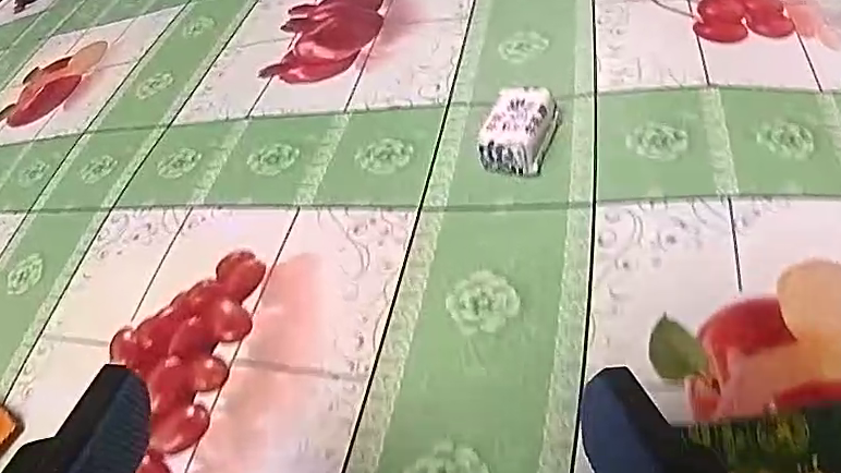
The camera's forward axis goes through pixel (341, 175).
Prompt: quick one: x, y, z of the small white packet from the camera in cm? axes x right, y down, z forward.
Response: (5.5, -2.4, 22.8)

